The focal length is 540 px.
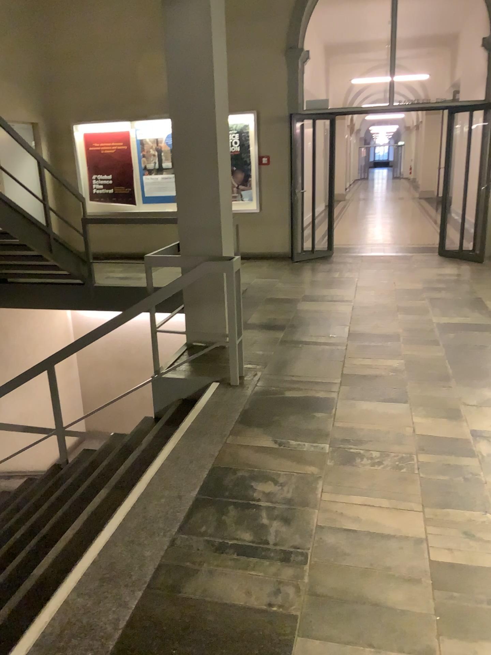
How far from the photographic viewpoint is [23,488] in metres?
4.18

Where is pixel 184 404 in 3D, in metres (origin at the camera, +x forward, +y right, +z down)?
(3.97, -0.44, 0.61)

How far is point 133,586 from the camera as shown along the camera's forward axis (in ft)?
6.70

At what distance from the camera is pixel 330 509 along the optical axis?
2.45 metres

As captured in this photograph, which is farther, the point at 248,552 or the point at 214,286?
the point at 214,286

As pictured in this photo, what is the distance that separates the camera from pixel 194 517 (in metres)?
2.43

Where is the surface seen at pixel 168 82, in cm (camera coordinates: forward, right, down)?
(417, -58, -183)

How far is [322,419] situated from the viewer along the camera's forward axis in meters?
3.31

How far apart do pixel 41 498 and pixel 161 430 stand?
909mm

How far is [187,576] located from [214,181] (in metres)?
3.07

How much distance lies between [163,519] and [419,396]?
1.93 metres

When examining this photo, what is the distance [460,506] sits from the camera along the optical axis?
2.43 m

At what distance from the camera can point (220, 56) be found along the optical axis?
4203 millimetres

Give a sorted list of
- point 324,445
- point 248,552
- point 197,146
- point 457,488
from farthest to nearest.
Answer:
point 197,146, point 324,445, point 457,488, point 248,552

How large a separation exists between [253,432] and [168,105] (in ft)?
8.72

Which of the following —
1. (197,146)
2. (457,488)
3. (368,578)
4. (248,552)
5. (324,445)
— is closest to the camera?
(368,578)

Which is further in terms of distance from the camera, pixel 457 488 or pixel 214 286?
pixel 214 286

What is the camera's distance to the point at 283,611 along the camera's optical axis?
6.25 feet

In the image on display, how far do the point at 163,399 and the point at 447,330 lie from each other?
2556mm

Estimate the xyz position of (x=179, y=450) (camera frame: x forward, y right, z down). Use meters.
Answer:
(3.01, -0.36, 0.72)

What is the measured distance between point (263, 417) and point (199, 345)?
1177 millimetres

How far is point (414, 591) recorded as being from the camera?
1.97 meters
